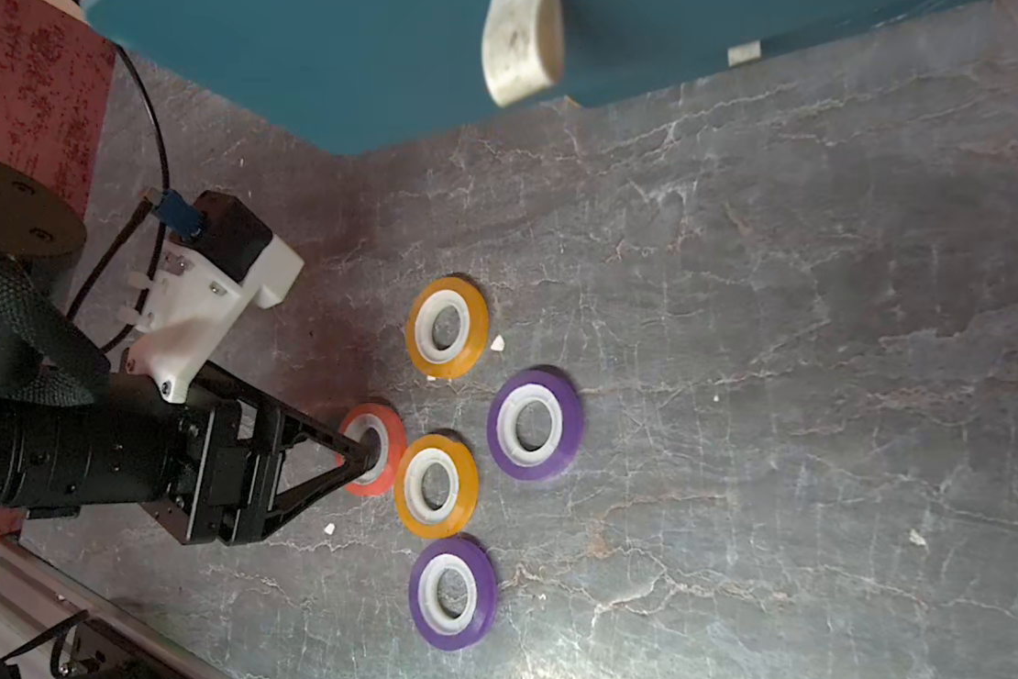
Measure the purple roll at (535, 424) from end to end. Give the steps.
Real size ≈ 5.3 cm
Edges: (535, 369), (535, 480)
Size in pixels = 480 - 369 = 111 px
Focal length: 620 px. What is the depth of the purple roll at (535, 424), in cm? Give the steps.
Depth = focal length × real size / size in pixels = 620 × 5.3 / 111 = 29.6 cm
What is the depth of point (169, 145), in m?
0.53
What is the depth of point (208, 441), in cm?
28.0
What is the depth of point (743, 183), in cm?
28.4
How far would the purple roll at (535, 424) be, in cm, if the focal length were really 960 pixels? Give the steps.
Depth = focal length × real size / size in pixels = 960 × 5.3 / 111 = 45.8 cm
